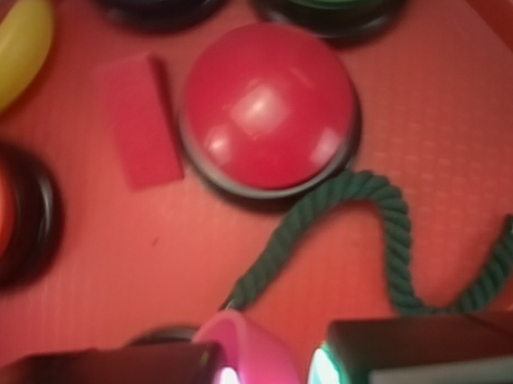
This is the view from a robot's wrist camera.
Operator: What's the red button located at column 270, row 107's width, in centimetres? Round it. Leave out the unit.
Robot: 8
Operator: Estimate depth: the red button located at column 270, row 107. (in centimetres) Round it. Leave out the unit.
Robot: 15
